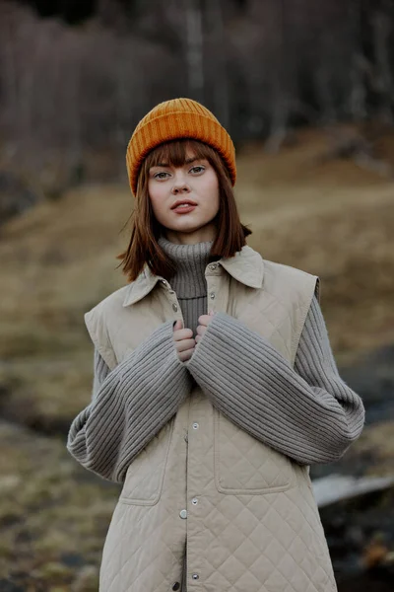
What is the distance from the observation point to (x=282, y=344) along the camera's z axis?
1.42m

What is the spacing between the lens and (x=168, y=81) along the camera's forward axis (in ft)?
20.8

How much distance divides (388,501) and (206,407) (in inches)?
85.9

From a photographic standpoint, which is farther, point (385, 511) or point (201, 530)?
point (385, 511)

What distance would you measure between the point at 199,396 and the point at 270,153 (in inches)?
201

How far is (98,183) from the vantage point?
622 centimetres

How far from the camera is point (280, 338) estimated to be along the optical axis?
1419mm

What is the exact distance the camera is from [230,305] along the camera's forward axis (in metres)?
1.46

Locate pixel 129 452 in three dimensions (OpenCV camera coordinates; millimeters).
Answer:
(-131, 302, 1419)

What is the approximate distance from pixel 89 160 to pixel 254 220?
1583 mm

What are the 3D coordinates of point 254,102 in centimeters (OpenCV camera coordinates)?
(50, -169, 641)

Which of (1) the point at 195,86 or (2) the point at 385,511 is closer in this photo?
(2) the point at 385,511

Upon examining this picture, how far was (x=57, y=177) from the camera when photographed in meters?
6.29

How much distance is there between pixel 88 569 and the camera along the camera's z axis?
3064mm

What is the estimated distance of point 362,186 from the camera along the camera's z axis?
5715 millimetres

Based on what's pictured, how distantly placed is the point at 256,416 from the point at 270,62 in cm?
554

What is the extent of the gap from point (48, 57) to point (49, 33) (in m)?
0.22

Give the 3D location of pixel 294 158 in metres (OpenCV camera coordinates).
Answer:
(0.81, -1.15, 6.12)

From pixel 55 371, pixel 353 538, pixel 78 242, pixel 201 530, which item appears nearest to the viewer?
pixel 201 530

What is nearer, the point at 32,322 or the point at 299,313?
the point at 299,313

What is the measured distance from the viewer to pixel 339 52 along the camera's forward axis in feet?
20.0

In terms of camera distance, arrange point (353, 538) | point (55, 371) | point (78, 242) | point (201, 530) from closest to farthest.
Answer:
point (201, 530)
point (353, 538)
point (55, 371)
point (78, 242)

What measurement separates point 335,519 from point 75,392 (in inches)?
80.1
